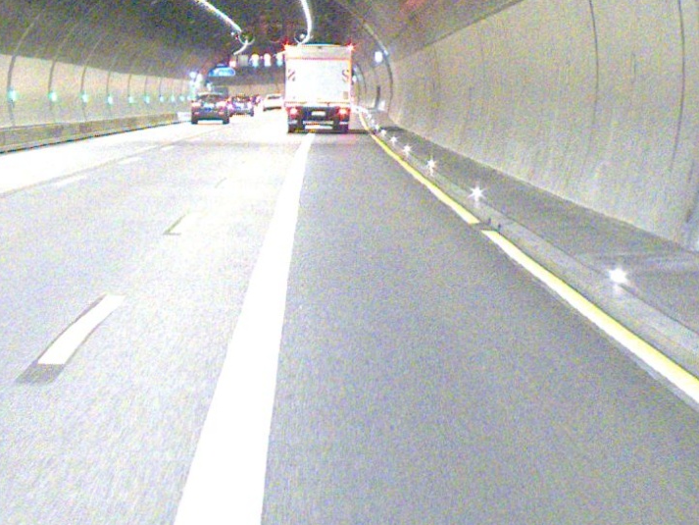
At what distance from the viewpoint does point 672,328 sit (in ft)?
69.9

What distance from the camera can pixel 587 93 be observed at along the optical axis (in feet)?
168

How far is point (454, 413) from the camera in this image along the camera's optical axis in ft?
52.6

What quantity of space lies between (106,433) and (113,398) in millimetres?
1505

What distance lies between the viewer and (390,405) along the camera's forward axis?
16507 millimetres

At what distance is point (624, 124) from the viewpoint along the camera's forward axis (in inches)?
1713

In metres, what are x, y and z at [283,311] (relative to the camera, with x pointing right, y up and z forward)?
(-0.46, -0.34, 23.48)

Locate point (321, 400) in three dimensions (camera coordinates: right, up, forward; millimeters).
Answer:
(-144, -684, 16823)

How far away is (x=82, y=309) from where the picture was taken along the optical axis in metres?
23.5

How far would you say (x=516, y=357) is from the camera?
19.7m

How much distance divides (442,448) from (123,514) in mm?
2654

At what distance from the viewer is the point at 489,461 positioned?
1433cm

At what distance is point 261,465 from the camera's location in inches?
544

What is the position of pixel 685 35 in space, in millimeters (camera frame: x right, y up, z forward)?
(3649, 2435, 36380)

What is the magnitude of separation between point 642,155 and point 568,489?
27133mm

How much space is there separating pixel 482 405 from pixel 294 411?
1.01 meters
